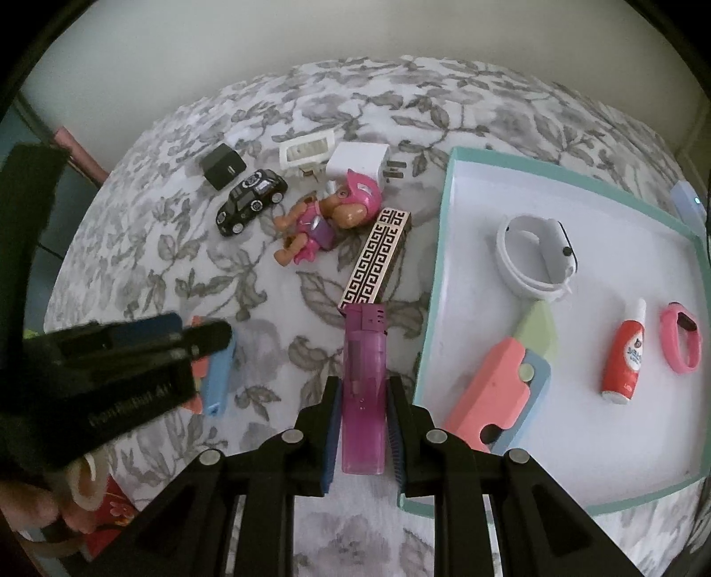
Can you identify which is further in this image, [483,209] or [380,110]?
[380,110]

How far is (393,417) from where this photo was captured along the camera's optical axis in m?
0.10

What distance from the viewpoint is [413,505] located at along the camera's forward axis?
0.353ft

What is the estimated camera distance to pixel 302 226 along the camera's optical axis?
17.7 centimetres

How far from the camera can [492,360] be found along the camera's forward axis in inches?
5.06

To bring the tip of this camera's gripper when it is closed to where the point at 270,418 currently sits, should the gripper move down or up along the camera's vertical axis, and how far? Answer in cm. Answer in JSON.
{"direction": "down", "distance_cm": 3.2}

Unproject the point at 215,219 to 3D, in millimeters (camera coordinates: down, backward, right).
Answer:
(-86, -214, -132)

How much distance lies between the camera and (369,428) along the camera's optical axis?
11.5 centimetres

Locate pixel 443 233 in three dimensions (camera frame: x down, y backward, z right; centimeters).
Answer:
(-4.6, -14.8, 4.8)

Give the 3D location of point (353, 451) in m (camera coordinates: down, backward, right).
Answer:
(0.062, -0.113, -0.003)

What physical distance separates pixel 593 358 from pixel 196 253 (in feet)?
1.10

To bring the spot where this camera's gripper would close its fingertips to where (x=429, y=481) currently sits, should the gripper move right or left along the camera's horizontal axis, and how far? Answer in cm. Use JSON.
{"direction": "right", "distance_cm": 1.8}

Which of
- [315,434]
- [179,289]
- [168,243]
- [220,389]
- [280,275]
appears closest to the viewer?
[315,434]

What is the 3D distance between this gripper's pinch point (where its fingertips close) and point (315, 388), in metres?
0.05

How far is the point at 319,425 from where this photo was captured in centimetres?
8.7

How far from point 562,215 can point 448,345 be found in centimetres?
14.2

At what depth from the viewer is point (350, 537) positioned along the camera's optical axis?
12.8 cm

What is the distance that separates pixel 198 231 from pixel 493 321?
273 millimetres

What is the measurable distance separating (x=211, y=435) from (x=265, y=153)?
279 millimetres

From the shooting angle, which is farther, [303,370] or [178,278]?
[178,278]

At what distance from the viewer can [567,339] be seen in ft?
0.45

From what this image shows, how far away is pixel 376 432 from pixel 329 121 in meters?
0.29

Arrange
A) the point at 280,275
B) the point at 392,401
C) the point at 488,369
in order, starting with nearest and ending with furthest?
the point at 392,401 → the point at 488,369 → the point at 280,275

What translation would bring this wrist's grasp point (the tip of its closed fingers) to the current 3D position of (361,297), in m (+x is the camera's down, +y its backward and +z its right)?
(-0.046, -0.031, 0.000)

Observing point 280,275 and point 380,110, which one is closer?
point 280,275

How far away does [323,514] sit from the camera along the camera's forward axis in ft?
0.45

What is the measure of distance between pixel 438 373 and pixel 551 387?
73 mm
